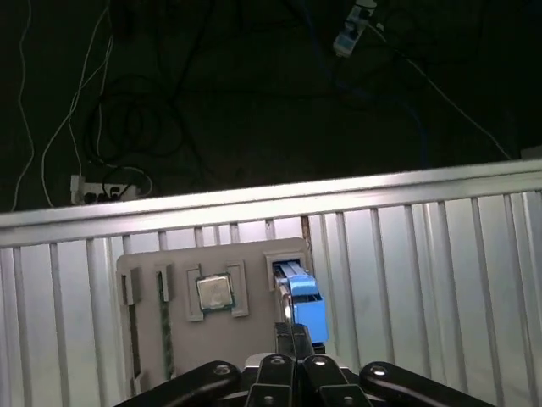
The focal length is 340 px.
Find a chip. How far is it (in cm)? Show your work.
Location: (213, 292)
Edges: (212, 276), (216, 309)
Size in the image = sqrt((216 - 212)^2 + (309 - 276)^2) = 33 px
Physical size ≈ 3.5 cm
Depth = focal length * physical size / size in the image = 340 * 3.5 / 33 = 36.1 cm
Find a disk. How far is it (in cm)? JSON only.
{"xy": [303, 303], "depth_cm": 21.5}
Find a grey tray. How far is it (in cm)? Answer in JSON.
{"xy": [173, 335], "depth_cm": 35.7}
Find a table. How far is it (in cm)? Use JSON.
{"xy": [423, 254], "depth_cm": 38.2}
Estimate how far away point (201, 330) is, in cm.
35.8
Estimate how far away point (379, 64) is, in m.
1.247
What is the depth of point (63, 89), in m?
1.217
